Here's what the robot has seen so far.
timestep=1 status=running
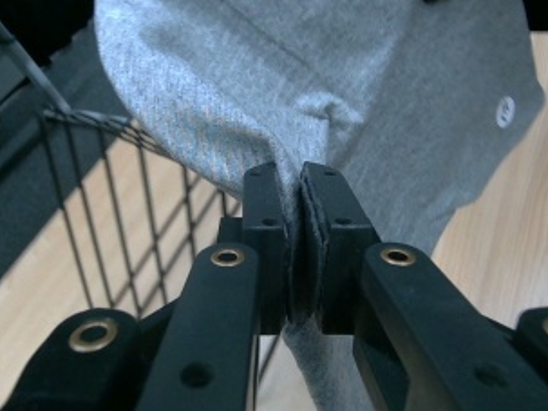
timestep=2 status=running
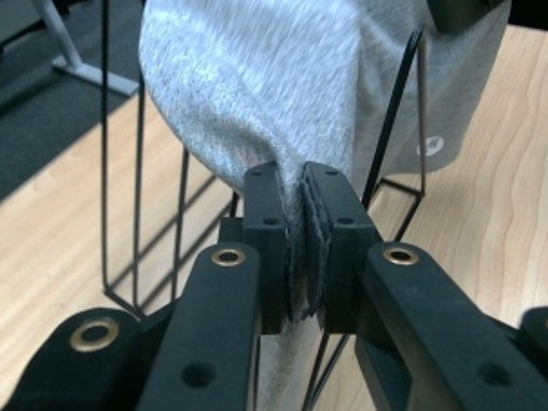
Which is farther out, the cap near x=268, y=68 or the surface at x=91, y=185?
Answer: The surface at x=91, y=185
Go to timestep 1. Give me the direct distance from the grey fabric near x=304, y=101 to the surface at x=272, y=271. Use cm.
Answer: Approx. 8.6 cm
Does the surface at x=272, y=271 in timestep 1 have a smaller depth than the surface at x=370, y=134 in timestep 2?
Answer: Yes
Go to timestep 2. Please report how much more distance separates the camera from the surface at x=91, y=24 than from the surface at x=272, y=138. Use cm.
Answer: Approx. 178.3 cm
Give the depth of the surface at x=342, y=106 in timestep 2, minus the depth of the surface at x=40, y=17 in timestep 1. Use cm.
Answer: -185.8 cm
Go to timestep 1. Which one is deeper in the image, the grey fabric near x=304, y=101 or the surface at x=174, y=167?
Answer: The surface at x=174, y=167
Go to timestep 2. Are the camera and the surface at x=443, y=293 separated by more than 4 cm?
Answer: Yes
